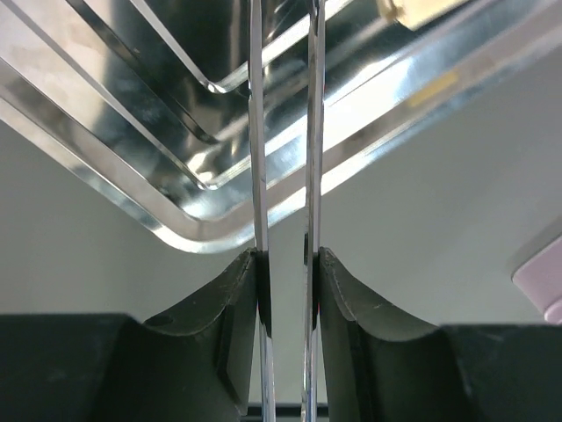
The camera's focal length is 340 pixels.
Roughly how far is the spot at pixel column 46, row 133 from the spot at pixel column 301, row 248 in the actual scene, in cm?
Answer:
about 17.7 cm
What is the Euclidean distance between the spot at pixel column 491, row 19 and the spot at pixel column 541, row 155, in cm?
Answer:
about 11.9 cm
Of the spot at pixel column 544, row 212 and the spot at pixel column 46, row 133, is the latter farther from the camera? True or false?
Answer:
false
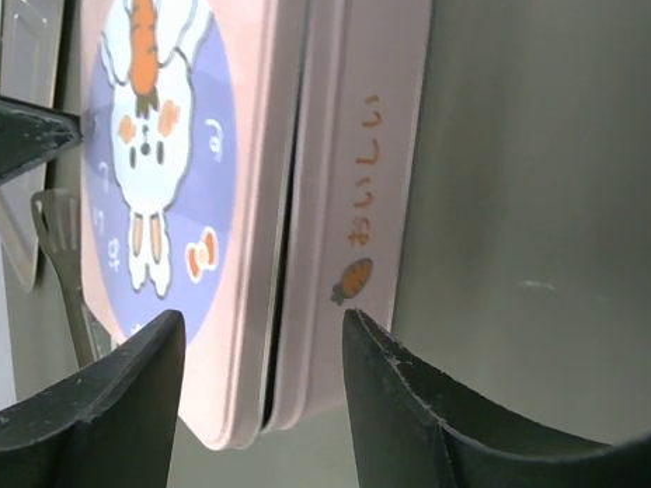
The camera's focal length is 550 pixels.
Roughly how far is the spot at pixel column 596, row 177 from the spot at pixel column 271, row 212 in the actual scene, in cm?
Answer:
about 9.2 cm
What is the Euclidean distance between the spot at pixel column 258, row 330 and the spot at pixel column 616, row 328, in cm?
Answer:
about 10.2 cm
